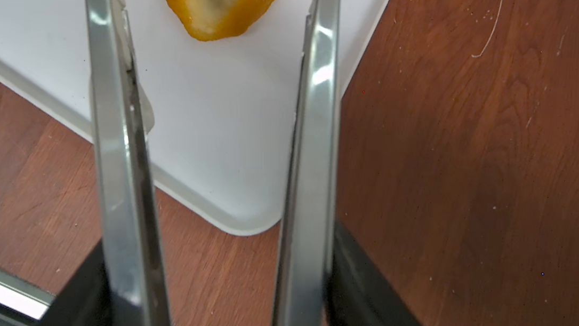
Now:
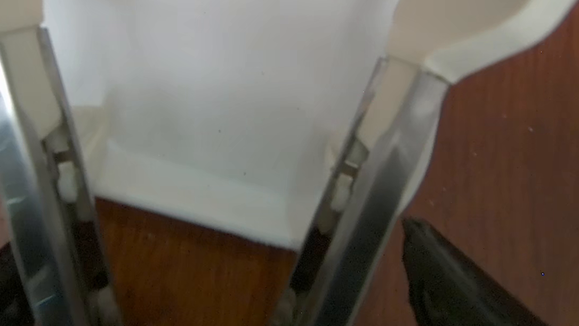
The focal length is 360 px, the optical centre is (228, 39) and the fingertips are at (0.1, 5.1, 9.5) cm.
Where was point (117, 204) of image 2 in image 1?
[159, 194]
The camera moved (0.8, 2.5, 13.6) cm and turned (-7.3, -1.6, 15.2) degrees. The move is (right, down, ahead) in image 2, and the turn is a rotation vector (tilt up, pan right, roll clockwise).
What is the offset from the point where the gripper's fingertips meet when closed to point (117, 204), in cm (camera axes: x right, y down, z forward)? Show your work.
In image 1: (159, 194)
Lens distortion: small, but non-square pixels can throw off triangulation
Depth by eye: about 9.9 cm
Right of the camera: about -3.0 cm
Down from the camera: about 4.2 cm
Offset = (right, down, depth) - fingertips = (-3.0, 4.2, 9.9) - (0.1, 5.1, 9.5) = (-3.1, -0.9, 0.4) cm
Between the fingers? maybe
